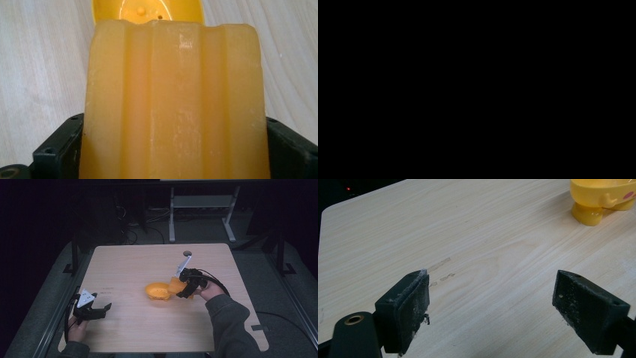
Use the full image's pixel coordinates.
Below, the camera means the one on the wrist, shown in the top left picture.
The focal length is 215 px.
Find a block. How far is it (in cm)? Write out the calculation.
Location: (171, 128)
Edges: (84, 123), (265, 123)
Span in the image = 265 - 84 = 181 px
True span ~ 6.5 cm
Distance = focal length * true span / span in the image = 215 * 6.5 / 181 = 7.7 cm
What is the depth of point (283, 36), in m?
0.217
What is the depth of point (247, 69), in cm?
8.0
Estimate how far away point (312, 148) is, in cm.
6.5
